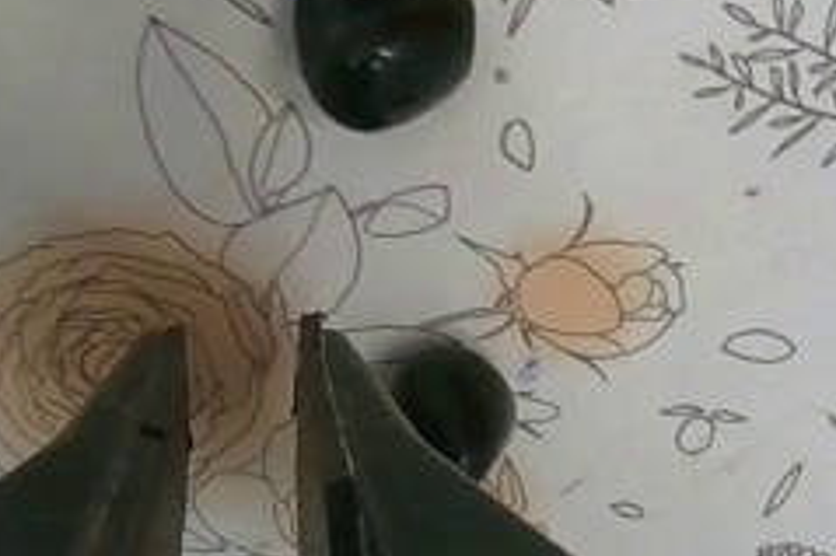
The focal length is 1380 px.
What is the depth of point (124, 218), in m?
0.156
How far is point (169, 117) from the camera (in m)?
0.150
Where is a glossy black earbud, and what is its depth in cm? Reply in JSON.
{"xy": [456, 403], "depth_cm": 16.1}
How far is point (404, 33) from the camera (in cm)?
13.4
